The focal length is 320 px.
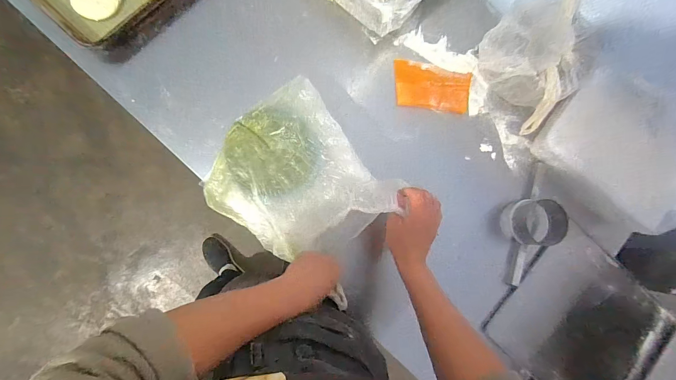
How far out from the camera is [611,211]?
2.712 ft

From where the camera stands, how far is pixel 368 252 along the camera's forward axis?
2.515ft

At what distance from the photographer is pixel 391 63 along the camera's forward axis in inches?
30.11

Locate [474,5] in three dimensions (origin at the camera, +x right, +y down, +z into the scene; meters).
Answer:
(0.339, -0.459, 0.800)

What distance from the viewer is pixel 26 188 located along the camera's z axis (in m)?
1.379

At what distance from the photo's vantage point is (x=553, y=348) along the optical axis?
822mm

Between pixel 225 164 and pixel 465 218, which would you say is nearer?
pixel 225 164

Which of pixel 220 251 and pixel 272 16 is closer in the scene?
pixel 272 16

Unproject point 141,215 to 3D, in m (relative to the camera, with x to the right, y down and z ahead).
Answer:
(-0.885, 0.117, 1.452)

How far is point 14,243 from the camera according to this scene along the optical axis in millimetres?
1375

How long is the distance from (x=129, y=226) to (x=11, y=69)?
0.878 meters

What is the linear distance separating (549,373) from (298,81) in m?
0.877

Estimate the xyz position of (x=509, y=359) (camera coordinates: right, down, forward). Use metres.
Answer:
(0.399, 0.395, 0.752)

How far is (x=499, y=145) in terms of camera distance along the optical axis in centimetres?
77.7

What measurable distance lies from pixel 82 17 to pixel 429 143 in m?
0.787

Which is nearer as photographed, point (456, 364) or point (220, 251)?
point (456, 364)

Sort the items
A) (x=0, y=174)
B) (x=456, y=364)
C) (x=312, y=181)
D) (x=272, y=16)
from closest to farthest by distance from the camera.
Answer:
(x=456, y=364)
(x=312, y=181)
(x=272, y=16)
(x=0, y=174)

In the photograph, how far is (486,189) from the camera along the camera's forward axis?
0.766 m

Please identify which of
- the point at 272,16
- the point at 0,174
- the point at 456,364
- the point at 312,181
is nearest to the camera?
the point at 456,364

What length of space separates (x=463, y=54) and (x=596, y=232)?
597mm

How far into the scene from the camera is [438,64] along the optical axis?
30.72 inches

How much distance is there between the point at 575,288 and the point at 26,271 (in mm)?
2012

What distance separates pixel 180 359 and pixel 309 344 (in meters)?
0.175
